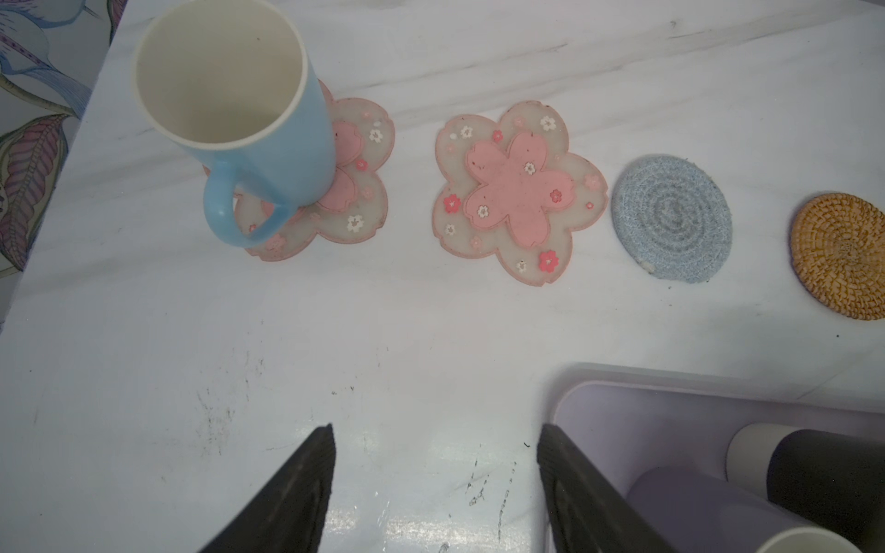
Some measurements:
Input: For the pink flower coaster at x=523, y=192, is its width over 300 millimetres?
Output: no
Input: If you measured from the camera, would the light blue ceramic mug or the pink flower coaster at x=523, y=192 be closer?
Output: the light blue ceramic mug
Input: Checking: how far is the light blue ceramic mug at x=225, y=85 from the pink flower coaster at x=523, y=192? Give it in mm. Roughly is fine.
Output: approx. 222 millimetres
